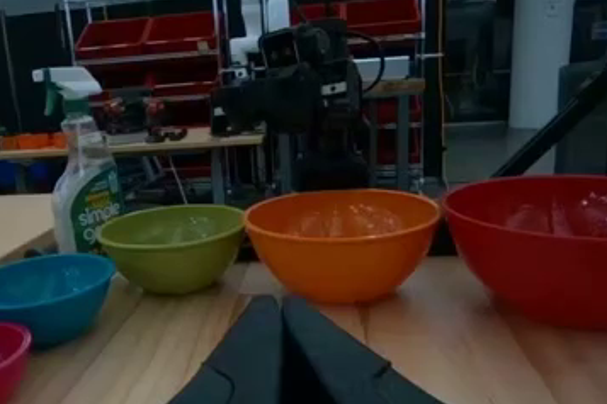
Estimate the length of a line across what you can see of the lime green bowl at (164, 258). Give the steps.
Physical size: about 15.8 cm
Opposite edges: (104, 249), (238, 249)
Apparent size = 238 - 104 = 134 px
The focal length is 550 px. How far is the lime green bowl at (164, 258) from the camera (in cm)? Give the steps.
Depth = focal length * physical size / apparent size = 550 * 15.8 / 134 = 64.9 cm
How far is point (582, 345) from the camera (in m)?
0.483
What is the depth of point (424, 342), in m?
0.513
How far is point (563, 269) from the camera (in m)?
0.462
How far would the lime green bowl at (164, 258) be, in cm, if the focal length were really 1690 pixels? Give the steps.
Depth = focal length * physical size / apparent size = 1690 * 15.8 / 134 = 199.3 cm
